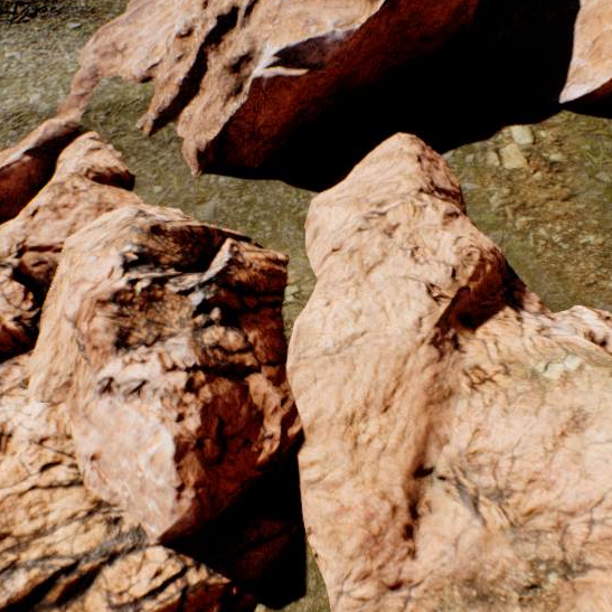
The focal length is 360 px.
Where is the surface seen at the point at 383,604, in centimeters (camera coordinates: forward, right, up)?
(1236, 273, -1049)

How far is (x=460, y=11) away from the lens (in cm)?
2746

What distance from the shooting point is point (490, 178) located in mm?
23165

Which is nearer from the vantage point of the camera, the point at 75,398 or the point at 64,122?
the point at 75,398

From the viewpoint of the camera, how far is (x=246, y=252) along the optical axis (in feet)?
65.0

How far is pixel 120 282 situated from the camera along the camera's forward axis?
15557 millimetres

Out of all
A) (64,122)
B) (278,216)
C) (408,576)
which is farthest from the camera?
(64,122)

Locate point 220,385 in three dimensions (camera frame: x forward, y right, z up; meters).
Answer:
(14.67, -3.44, -3.24)

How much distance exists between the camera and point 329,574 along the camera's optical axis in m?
13.3

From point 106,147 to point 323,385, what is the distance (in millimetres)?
26536

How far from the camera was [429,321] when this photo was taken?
1560cm

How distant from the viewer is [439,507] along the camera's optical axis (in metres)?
13.1

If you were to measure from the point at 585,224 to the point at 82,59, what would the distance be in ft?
155

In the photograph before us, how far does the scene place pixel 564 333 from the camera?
15.1 meters

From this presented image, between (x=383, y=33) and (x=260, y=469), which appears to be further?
(x=383, y=33)

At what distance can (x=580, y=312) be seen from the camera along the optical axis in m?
16.9

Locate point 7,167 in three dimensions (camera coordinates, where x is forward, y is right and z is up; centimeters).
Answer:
(2608, -2105, 979)

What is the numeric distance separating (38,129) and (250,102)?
18165 mm

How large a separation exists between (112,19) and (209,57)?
23.0 m

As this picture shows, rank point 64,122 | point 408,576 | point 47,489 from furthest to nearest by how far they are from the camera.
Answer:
point 64,122
point 47,489
point 408,576

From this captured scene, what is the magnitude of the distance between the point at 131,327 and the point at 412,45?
96.5 feet

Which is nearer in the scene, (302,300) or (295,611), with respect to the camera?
(295,611)

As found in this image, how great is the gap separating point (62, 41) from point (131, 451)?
48.2 metres
